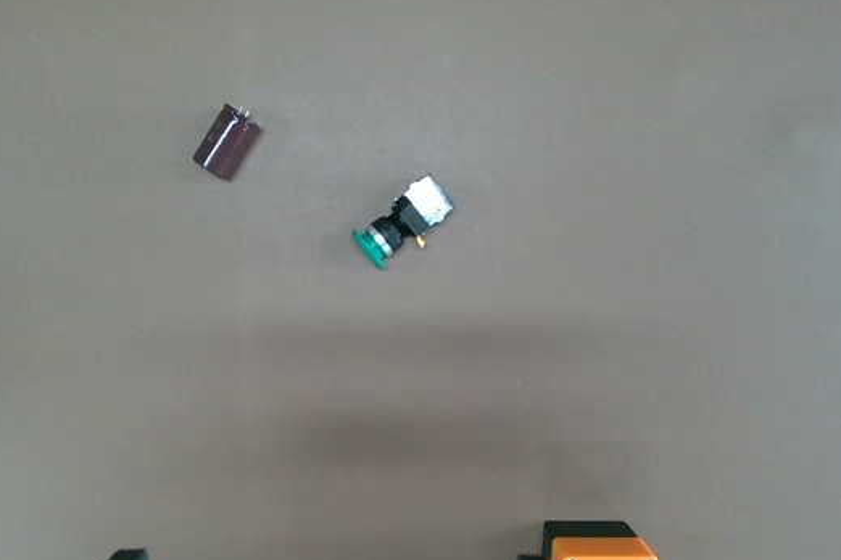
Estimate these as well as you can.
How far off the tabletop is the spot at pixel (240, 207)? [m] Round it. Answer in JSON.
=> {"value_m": 0.00}
